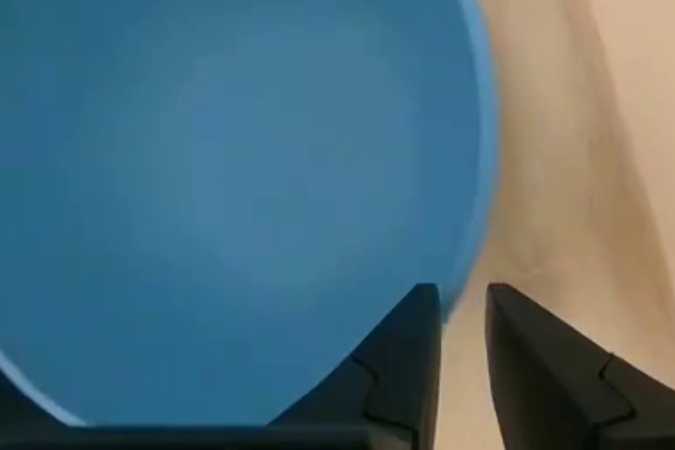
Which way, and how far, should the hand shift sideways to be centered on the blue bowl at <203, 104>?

8 centimetres left

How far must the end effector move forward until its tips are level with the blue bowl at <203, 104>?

~8 centimetres

